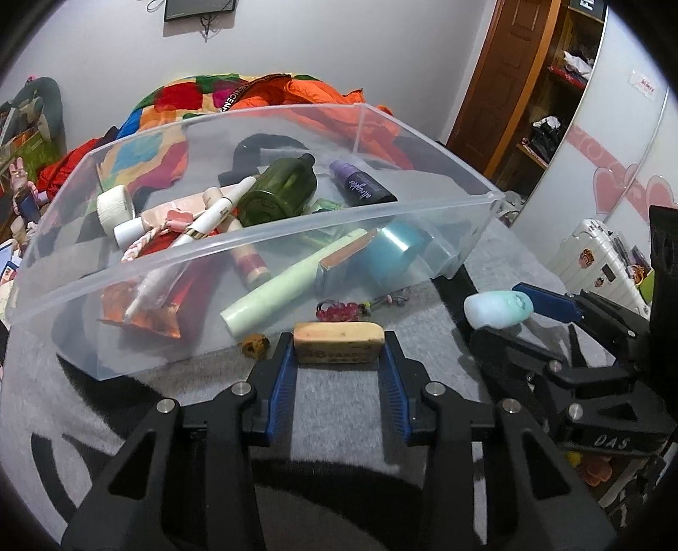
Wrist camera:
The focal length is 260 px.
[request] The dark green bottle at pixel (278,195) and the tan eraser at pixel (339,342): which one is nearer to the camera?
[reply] The tan eraser sits closer.
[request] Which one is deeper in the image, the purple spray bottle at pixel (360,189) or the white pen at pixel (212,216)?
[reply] The purple spray bottle, it's more distant.
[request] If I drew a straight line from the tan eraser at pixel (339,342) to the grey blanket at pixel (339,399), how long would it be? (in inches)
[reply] Around 1.2in, point to point.
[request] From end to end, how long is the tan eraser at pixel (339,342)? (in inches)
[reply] It comes to about 1.5in.
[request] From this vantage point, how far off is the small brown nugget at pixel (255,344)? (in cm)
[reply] I'd estimate 11.5cm.
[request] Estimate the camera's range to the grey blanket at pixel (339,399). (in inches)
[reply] The depth is 4.5in.
